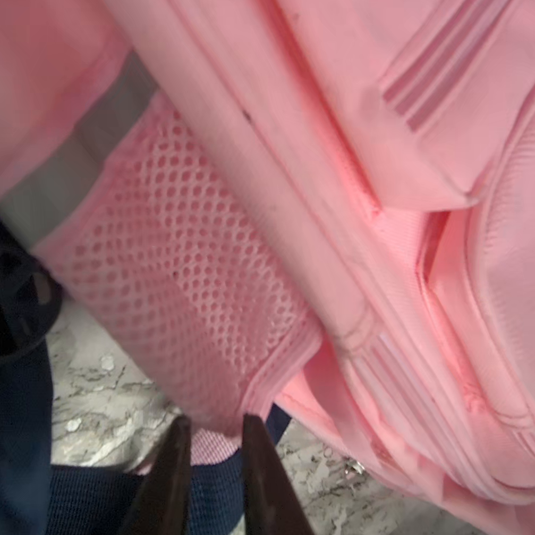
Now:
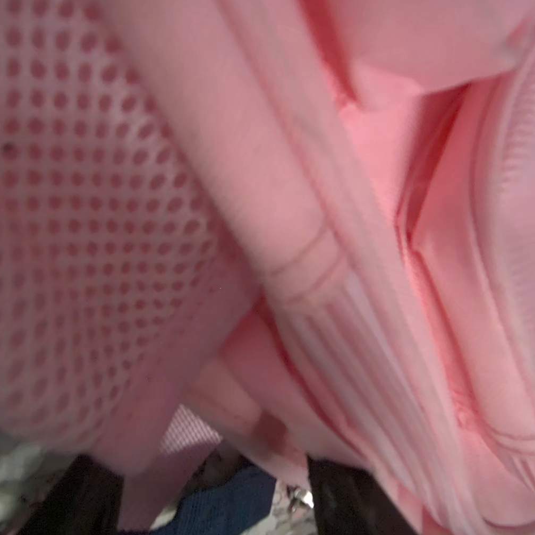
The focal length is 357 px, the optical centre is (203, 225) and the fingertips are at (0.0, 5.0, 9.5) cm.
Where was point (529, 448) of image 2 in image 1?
[521, 423]
